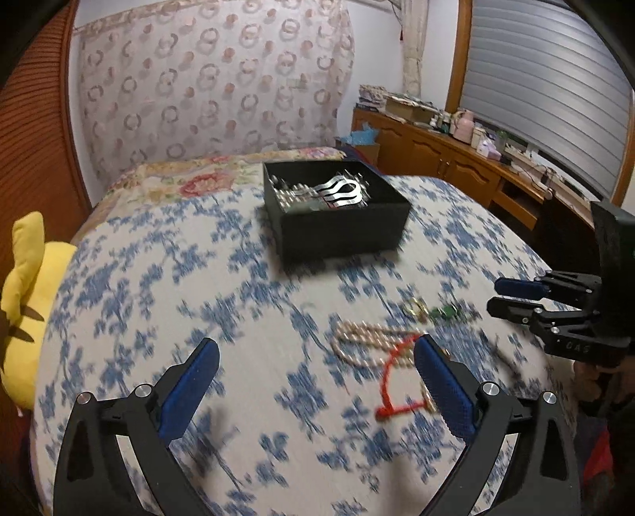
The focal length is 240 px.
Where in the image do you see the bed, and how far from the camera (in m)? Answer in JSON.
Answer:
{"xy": [166, 278], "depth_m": 0.199}

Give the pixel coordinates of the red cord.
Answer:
(397, 381)

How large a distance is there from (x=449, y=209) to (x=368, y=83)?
2.208 meters

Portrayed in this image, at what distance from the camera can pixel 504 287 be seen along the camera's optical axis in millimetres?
188

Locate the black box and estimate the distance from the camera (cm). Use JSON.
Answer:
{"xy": [337, 222], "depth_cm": 20.6}

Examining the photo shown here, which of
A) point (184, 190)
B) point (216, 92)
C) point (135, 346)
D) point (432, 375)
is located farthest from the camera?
point (216, 92)

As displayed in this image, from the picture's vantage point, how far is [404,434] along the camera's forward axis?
0.123 metres

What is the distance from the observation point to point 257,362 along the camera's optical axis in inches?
6.09

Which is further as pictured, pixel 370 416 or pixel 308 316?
pixel 308 316

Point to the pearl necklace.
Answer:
(369, 337)

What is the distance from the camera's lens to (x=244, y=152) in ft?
6.097

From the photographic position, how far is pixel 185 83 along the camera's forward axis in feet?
4.055

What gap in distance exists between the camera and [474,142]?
1.221 metres

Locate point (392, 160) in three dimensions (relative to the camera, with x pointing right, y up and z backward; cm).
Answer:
(58.4, 84.7, -169.6)

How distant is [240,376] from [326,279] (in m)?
0.111

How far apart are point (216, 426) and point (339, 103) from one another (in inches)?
91.98

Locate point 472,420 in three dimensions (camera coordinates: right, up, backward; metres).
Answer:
(0.049, -0.047, -0.054)

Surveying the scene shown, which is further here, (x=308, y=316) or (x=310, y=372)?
(x=308, y=316)

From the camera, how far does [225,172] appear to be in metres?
1.068

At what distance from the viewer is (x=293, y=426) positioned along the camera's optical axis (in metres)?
0.126

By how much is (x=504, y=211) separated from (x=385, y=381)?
1436 mm
